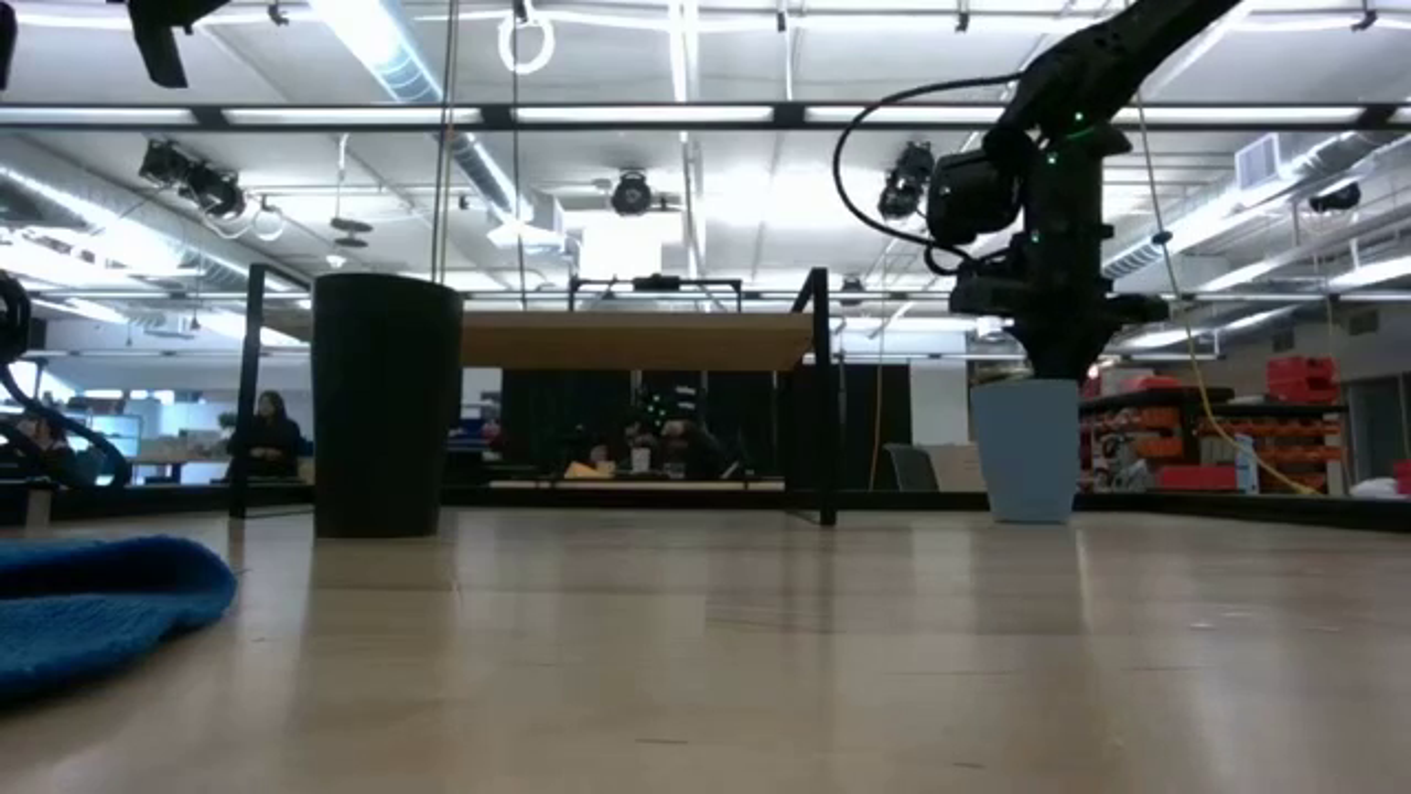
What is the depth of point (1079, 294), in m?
0.577
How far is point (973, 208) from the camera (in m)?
0.594
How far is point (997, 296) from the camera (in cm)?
50.9
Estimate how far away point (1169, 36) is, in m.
0.525
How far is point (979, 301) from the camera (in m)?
0.521
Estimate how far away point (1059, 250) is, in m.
0.543
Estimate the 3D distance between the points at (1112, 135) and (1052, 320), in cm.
14.3
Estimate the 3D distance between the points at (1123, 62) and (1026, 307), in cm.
19.7
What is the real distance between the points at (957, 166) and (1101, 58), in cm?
12.4
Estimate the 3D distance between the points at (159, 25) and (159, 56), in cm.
2.7
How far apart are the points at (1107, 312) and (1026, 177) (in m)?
0.128
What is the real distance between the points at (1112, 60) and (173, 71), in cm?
66.5
